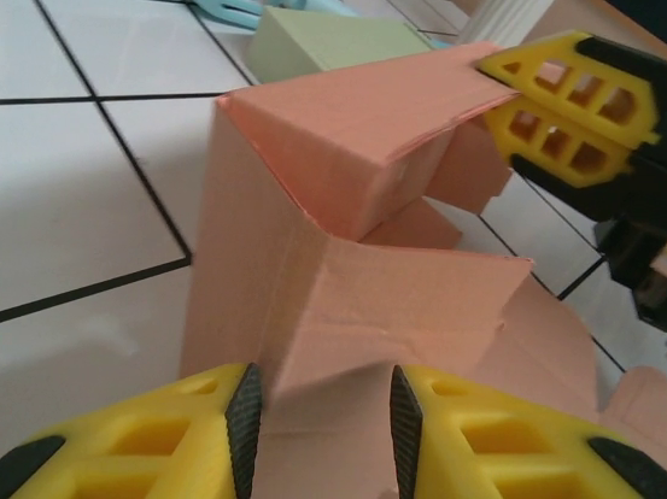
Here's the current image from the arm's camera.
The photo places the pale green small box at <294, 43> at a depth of 278 mm.
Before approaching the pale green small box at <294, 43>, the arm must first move 17 mm left and 37 mm up.
